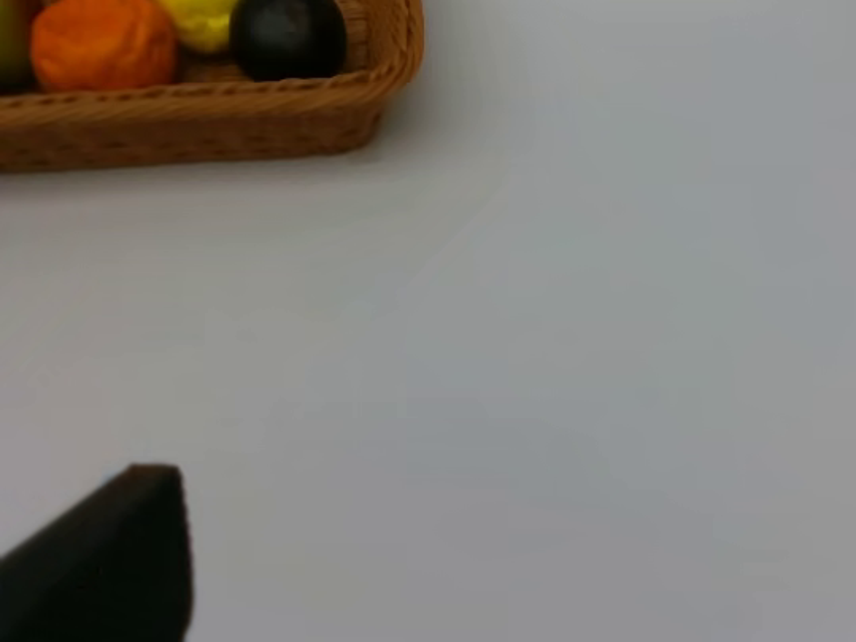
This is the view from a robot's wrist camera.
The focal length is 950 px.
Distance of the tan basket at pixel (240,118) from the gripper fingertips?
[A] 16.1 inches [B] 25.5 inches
[A] 16.1 inches

